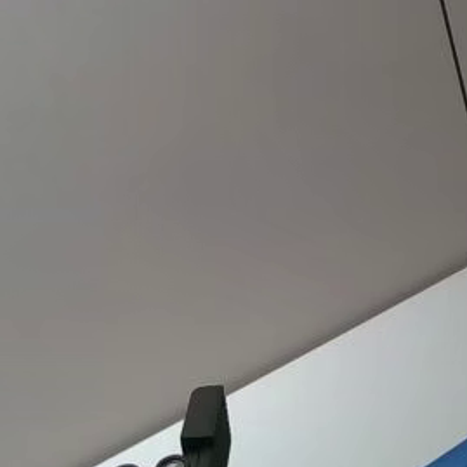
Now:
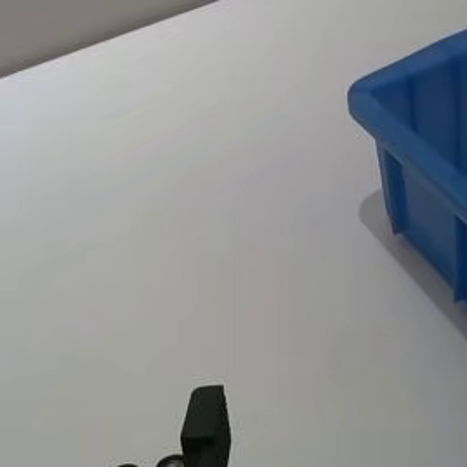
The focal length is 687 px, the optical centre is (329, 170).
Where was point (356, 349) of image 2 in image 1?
out of view
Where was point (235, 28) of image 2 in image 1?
[234, 440]
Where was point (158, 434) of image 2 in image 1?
out of view
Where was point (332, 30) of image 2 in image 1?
[323, 434]
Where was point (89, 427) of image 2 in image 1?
out of view
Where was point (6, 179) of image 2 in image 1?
out of view
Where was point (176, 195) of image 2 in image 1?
out of view
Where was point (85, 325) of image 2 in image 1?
out of view
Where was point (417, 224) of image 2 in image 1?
out of view
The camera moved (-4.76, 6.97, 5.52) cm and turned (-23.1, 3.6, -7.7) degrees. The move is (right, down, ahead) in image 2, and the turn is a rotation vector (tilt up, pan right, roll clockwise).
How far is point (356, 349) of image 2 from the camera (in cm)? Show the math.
In image 1: out of view, so can't triangulate
Depth ≈ 26.8 cm
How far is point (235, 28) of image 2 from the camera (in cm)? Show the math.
In image 1: (234, 440)
Lens distortion: small
Corrected for the turn = (234, 440) rotated by (23.1, -3.6, 7.7) degrees = (181, 135)
Disparity in y = 135 - 28 = 107 px
Pixels from centre = 135 - 170 = -35 px
Depth = (focal length * move down - pixels from centre * move ahead) / disparity = (687 * 6.97 - (-35) * 5.52) / 107 = (4788.39 - (-193.2)) / 107 = 4981.59 / 107 = 46.6 cm
